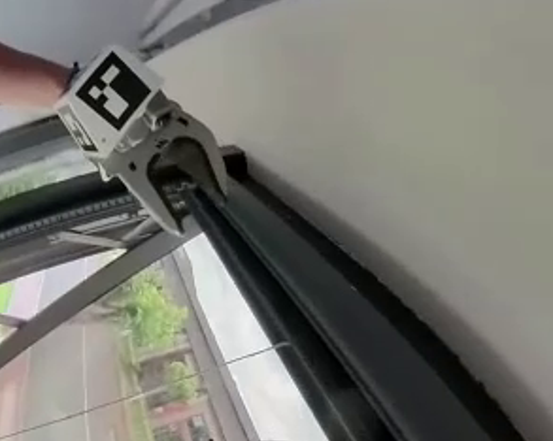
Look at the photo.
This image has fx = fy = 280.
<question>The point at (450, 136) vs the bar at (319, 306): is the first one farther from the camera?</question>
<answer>No</answer>
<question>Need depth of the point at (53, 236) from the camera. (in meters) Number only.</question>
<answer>0.421</answer>
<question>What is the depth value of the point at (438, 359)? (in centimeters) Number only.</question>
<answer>22.4</answer>
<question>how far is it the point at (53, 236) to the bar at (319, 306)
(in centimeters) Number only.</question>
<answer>46.9</answer>
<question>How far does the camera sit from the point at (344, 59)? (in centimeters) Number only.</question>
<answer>29.6</answer>
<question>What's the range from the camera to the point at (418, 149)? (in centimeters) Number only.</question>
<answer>24.6</answer>
